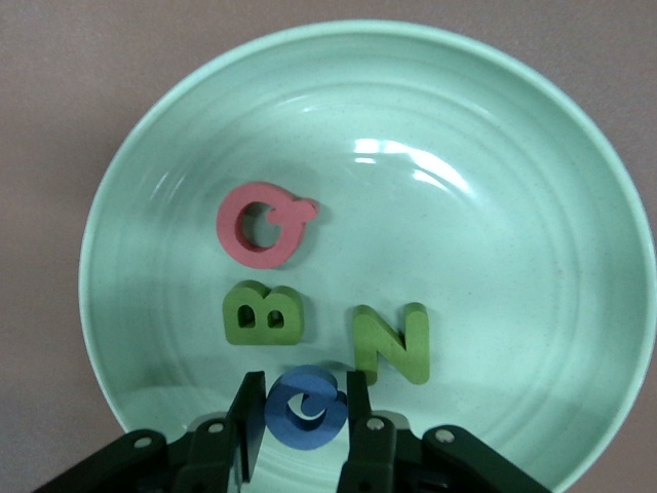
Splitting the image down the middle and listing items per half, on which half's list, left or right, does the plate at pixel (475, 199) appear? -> Right.
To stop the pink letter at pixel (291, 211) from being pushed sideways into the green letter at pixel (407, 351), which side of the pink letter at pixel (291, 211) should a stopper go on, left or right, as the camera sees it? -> Right.
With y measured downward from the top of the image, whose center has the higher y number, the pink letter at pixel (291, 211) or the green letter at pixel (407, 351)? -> The green letter.
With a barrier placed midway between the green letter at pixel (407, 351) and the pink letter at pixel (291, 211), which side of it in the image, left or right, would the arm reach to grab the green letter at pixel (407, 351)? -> Right.
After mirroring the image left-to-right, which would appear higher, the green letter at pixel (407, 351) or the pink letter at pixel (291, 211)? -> The pink letter.
